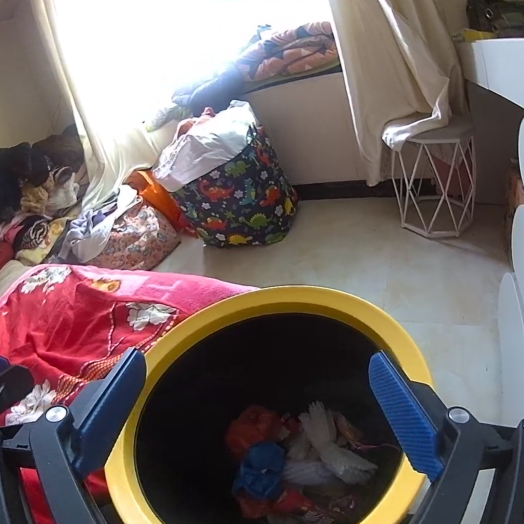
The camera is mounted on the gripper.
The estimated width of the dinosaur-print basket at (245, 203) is 0.50 metres.
